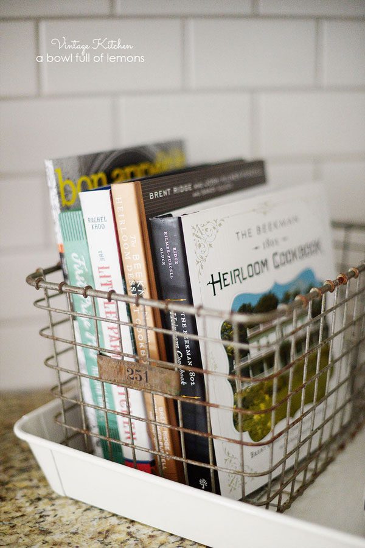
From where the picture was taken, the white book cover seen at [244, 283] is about 67.5 centimetres away.
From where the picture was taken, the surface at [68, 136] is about 87.2 centimetres away.
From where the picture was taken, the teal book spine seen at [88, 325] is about 68.4 centimetres away.
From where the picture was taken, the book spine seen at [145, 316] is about 62.6 centimetres away.
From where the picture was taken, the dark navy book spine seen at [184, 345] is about 64.1 centimetres away.
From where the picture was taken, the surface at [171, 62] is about 87.0 centimetres away.
